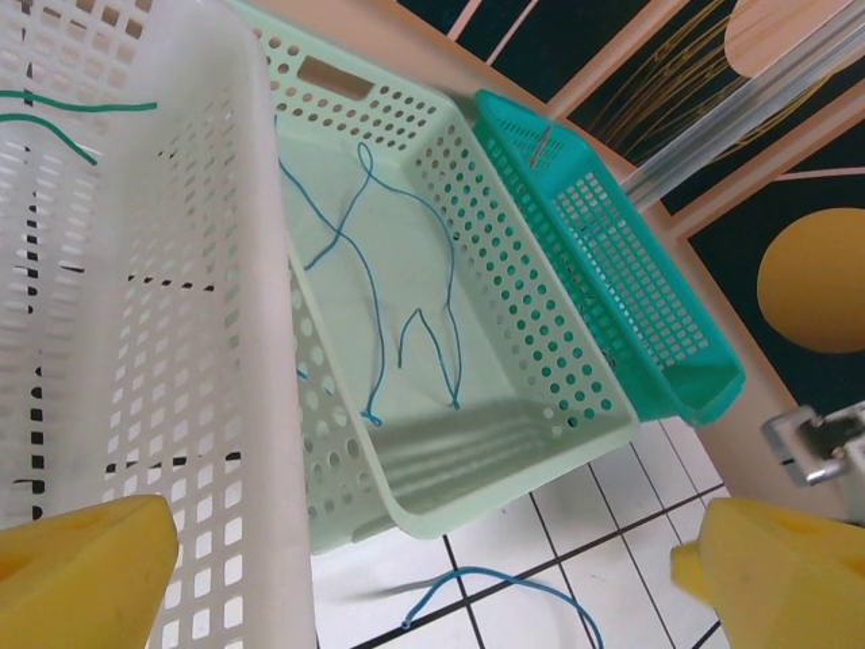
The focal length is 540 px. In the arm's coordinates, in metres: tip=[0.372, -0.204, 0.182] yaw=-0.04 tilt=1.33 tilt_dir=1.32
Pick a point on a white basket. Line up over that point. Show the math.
White basket: at (149, 358)
Spot straight below the gripper: (256, 618)
Error right in the picture ≈ -0.044 m
Error up in the picture ≈ 0.100 m
Picture right, in the arm's axes = (cos(yaw), sin(yaw)) = (cos(-0.04), sin(-0.04)) = (0.999, -0.040)
Picture up, in the arm's axes = (-sin(yaw), cos(yaw)) = (0.040, 0.999)
Move = error right × picture right + error up × picture up = -0.044 × (0.999, -0.040) + 0.100 × (0.040, 0.999) = (-0.040, 0.102) m
New position = tip + move = (0.372, -0.204) + (-0.040, 0.102) = (0.332, -0.102) m
Length of the move = √((-0.040)² + 0.102²) = 0.110 m
Lined up already (within 0.02 m)? 0.110 ≥ 0.02, so no
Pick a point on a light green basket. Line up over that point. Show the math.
Light green basket: at (545, 409)
Spot straight below the gripper: (256, 618)
Error right in the picture ≈ 0.234 m
Error up in the picture ≈ 0.220 m
Picture right, in the arm's axes = (cos(yaw), sin(yaw)) = (cos(-0.04), sin(-0.04)) = (0.999, -0.040)
Picture up, in the arm's axes = (-sin(yaw), cos(yaw)) = (0.040, 0.999)
Move = error right × picture right + error up × picture up = 0.234 × (0.999, -0.040) + 0.220 × (0.040, 0.999) = (0.243, 0.210) m
New position = tip + move = (0.372, -0.204) + (0.243, 0.210) = (0.615, 0.006) m
Length of the move = √(0.243² + 0.210²) = 0.321 m
Lined up already (within 0.02 m)? 0.321 ≥ 0.02, so no
